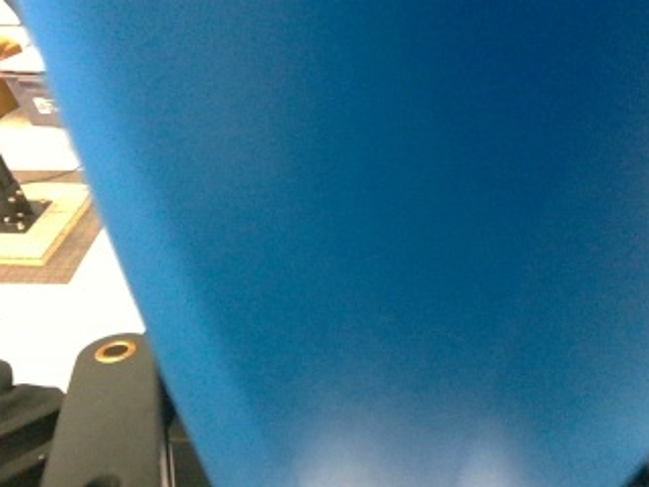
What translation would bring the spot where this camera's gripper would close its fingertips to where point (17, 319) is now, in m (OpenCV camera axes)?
(-0.768, 0.182, 0.966)

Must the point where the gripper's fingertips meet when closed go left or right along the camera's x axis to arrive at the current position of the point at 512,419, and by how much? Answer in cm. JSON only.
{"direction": "right", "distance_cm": 1.7}

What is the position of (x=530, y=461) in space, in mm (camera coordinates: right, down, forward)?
(30, 32, 65)

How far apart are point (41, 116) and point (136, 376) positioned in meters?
2.162

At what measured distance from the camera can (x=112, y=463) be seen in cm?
6.1

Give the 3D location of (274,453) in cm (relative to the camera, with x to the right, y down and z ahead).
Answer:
(-0.7, 3.0, 6.2)

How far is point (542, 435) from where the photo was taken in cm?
6.1

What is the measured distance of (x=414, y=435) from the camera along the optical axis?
0.197ft

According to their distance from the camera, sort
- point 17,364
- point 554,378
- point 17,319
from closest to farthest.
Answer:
point 554,378 → point 17,364 → point 17,319

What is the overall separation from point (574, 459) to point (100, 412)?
0.237 ft

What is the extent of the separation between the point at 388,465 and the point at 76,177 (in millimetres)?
1736

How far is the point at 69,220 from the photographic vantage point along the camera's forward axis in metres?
1.354

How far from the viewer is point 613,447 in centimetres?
6.3

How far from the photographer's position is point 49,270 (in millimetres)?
1216

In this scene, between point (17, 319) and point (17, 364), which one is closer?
point (17, 364)

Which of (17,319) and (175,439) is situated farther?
(17,319)

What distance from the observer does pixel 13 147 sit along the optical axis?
1690 millimetres

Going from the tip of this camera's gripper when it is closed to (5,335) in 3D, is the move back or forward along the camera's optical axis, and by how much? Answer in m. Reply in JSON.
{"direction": "forward", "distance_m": 0.929}

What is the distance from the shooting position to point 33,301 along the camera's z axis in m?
1.127

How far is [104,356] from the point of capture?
0.081 metres

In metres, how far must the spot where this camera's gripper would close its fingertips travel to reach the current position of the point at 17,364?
1.144

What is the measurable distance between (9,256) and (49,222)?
163 millimetres

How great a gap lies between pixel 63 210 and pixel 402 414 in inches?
62.05

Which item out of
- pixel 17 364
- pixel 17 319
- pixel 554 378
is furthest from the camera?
pixel 17 319

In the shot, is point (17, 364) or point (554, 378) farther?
point (17, 364)

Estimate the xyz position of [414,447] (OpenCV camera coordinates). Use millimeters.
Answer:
(13, 28, 61)
